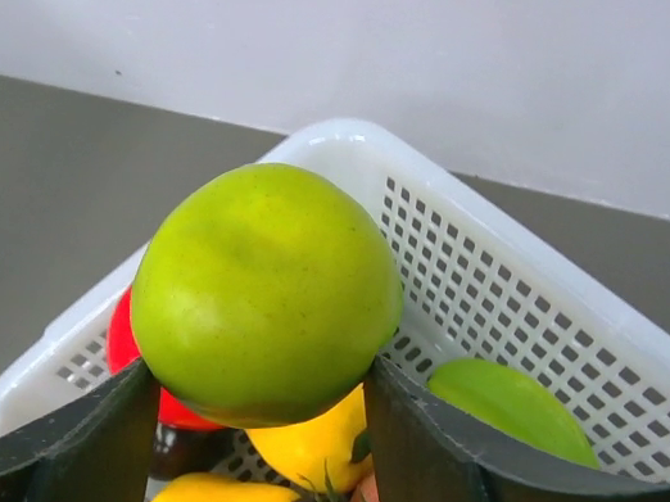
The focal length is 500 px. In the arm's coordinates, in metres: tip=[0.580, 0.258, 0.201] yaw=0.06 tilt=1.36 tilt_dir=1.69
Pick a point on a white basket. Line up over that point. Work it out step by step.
White basket: pixel (532, 262)
Spot straight below the gripper: (263, 367)
Error right in the image ≈ 0.097 m
Error up in the image ≈ 0.058 m
Image right, in the arm's axes = (cos(yaw), sin(yaw)) = (cos(0.06), sin(0.06)) = (0.998, 0.060)
Image up, in the arm's axes = (-sin(yaw), cos(yaw)) = (-0.060, 0.998)
Move = error right × image right + error up × image up = 0.097 × (0.998, 0.060) + 0.058 × (-0.060, 0.998) = (0.093, 0.064) m
Target = tip + move = (0.580, 0.258) + (0.093, 0.064) = (0.673, 0.322) m
Length of the move = √(0.093² + 0.064²) = 0.113 m
Already lined up (within 0.02 m)? 0.113 ≥ 0.02, so no
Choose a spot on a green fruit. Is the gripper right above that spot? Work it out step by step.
Green fruit: pixel (262, 270)
Spot straight below the gripper: (263, 367)
Error right in the image ≈ 0.012 m
Error up in the image ≈ 0.008 m
Image right, in the arm's axes = (cos(yaw), sin(yaw)) = (cos(0.06), sin(0.06)) = (0.998, 0.060)
Image up, in the arm's axes = (-sin(yaw), cos(yaw)) = (-0.060, 0.998)
Move = error right × image right + error up × image up = 0.012 × (0.998, 0.060) + 0.008 × (-0.060, 0.998) = (0.011, 0.009) m
Target = tip + move = (0.580, 0.258) + (0.011, 0.009) = (0.591, 0.267) m
Length of the move = √(0.011² + 0.009²) = 0.014 m
Lined up (within 0.02 m)? 0.014 < 0.02, so yes
